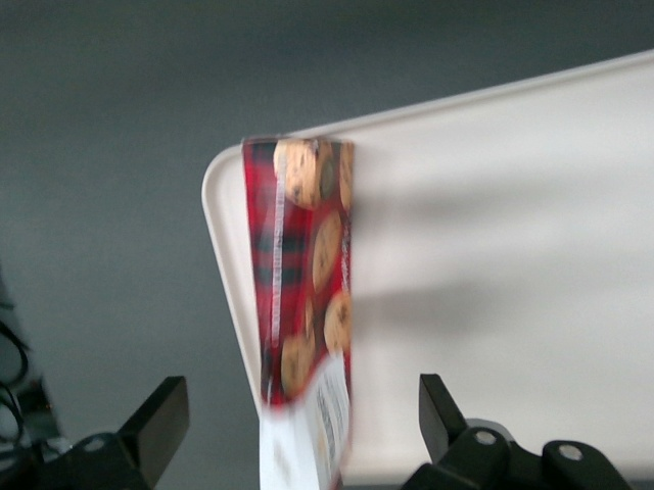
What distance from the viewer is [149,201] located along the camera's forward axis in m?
0.301

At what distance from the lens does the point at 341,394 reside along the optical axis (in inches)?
9.28

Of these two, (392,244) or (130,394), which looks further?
(130,394)

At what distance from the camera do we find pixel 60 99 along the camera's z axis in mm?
299

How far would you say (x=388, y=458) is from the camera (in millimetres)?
300

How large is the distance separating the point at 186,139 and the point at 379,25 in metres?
0.152

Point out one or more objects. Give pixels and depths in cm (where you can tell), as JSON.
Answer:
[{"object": "tray", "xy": [489, 254]}, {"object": "red cookie box", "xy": [305, 306], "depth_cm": 18.2}]

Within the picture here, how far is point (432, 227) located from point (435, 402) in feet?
0.502

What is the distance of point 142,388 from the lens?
1.120 feet

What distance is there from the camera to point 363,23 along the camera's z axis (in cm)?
24.5

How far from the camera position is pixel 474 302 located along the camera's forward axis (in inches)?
10.38

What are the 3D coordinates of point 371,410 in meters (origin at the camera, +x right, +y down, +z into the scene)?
(0.031, 0.120, 0.295)

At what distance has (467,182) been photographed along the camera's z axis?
0.818 ft

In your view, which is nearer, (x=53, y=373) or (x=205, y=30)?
(x=205, y=30)

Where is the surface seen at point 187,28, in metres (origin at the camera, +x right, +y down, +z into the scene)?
(-0.097, -0.152, 0.268)

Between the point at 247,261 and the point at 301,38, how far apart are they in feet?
0.516

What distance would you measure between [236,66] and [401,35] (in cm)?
11.0

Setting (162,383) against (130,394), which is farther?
(130,394)
